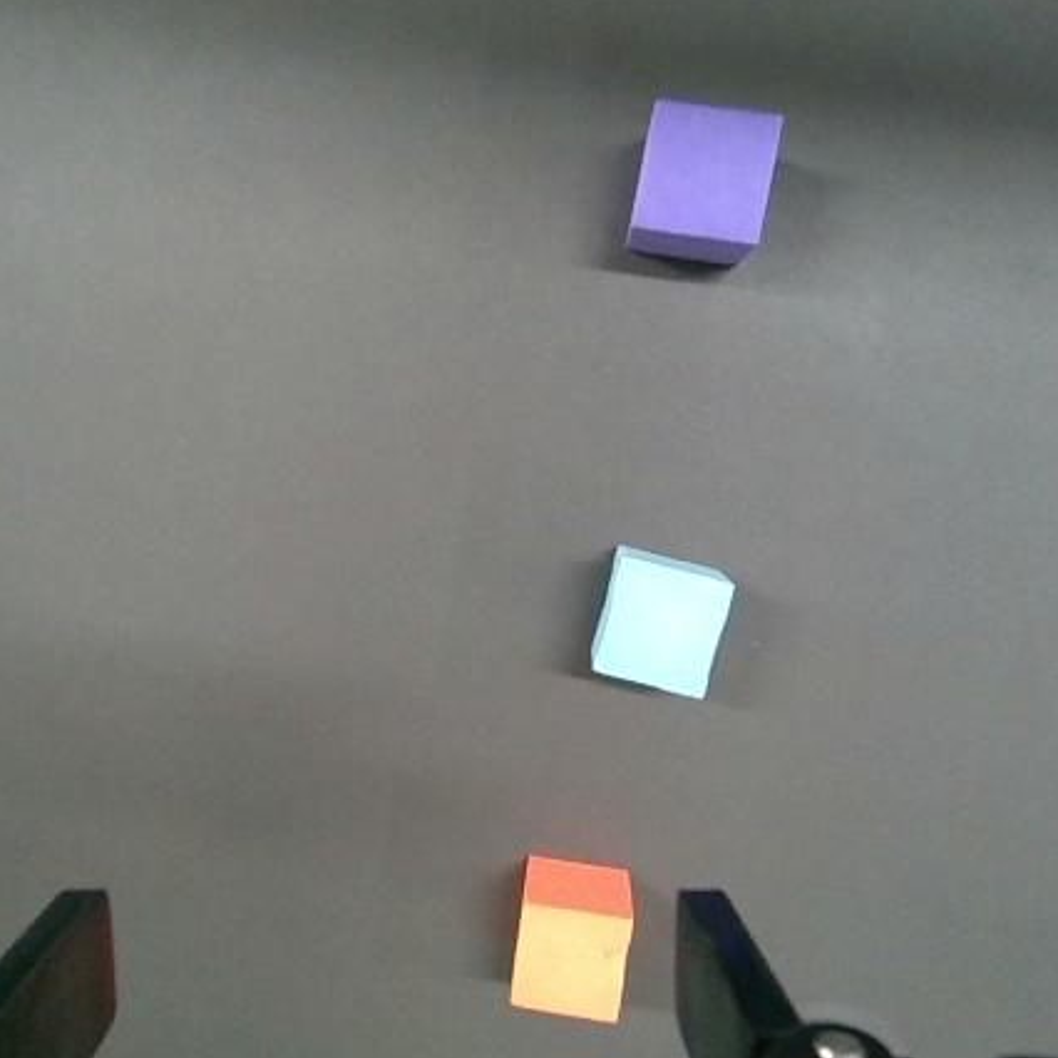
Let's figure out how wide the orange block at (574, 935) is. about 6.1 cm
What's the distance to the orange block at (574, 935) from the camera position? about 52.1 cm
